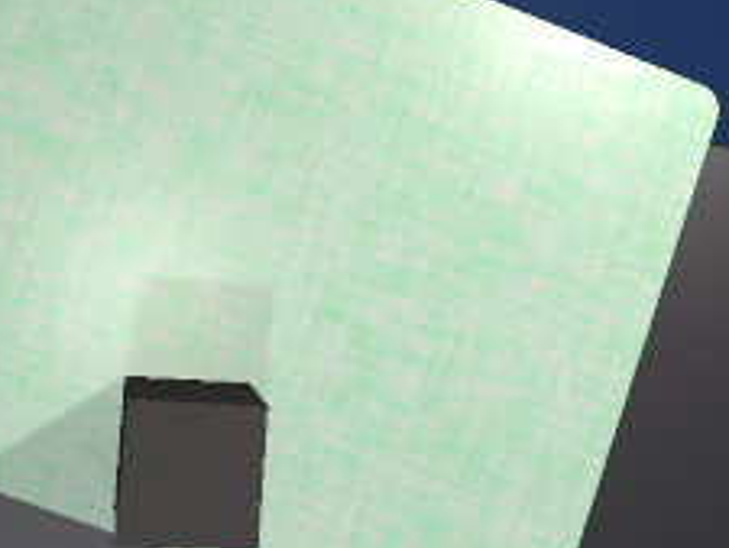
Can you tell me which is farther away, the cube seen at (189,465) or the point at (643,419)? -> The point at (643,419).
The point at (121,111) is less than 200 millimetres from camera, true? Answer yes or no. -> No.
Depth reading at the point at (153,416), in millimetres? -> 370 millimetres.
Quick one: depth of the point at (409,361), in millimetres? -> 447 millimetres.
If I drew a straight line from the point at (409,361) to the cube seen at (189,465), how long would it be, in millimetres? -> 114 millimetres.
